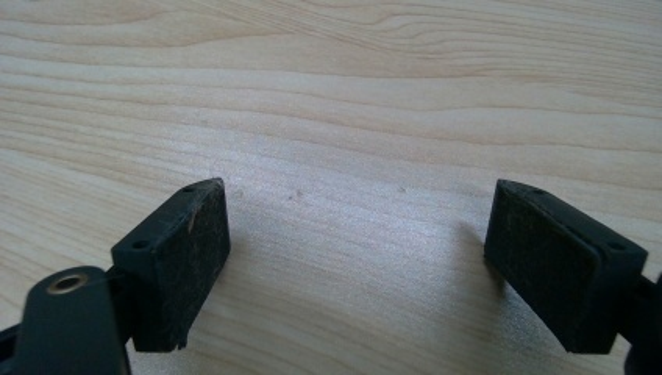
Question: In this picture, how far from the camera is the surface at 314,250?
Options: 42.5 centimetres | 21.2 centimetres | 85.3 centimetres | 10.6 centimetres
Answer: 10.6 centimetres

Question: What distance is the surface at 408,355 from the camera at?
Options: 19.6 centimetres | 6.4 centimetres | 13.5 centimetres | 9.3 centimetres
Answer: 9.3 centimetres

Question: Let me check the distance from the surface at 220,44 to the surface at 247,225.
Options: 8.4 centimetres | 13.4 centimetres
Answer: 8.4 centimetres

